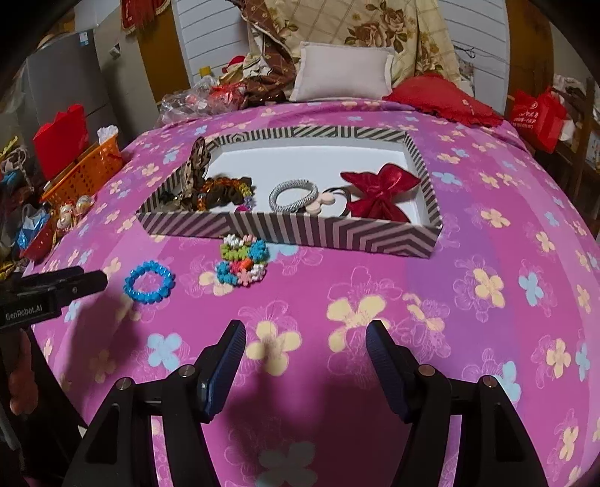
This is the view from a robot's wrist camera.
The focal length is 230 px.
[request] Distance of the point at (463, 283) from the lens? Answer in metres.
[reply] 0.160
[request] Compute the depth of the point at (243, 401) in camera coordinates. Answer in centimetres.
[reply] 12.8
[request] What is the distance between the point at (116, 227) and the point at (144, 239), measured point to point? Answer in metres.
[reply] 0.109
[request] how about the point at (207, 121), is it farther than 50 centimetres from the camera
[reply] yes
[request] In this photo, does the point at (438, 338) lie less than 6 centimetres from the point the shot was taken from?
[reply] no
